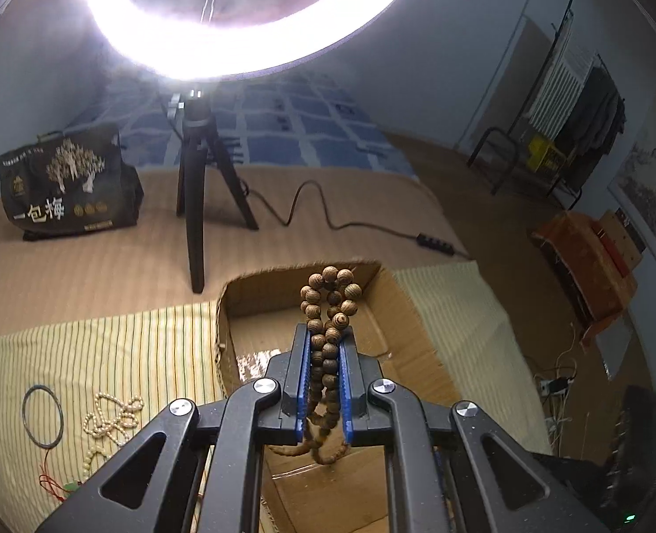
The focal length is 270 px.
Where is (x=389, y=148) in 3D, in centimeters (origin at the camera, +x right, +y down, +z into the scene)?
(16.3, -31.1, 65.8)

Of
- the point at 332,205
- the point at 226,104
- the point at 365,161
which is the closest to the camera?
the point at 332,205

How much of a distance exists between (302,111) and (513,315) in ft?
3.41

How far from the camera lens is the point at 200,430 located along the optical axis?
6.0cm

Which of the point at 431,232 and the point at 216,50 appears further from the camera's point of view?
the point at 431,232

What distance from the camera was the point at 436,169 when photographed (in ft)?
4.71

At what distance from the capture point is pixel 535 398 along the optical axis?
0.936ft

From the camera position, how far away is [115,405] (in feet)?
0.55

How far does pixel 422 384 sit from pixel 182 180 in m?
0.34

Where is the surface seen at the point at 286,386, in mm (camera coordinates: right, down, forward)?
(-13, 37, 78)

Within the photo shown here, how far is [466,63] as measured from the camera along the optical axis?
1.21 metres

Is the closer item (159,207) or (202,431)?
(202,431)

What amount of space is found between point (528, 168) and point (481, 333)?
1.86 meters

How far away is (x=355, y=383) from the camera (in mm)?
83

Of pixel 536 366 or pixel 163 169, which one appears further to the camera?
pixel 536 366

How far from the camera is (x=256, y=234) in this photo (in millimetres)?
345

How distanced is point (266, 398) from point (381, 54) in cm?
165.3

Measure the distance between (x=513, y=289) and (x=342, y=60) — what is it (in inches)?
55.45

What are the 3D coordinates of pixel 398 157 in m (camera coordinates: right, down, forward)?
(0.179, -0.274, 0.632)

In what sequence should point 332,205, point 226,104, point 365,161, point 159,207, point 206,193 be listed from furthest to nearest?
point 226,104 → point 365,161 → point 332,205 → point 206,193 → point 159,207

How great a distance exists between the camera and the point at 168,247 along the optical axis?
29.6 centimetres

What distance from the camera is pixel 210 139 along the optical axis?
21.1cm

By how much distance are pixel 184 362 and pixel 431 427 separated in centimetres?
22.9
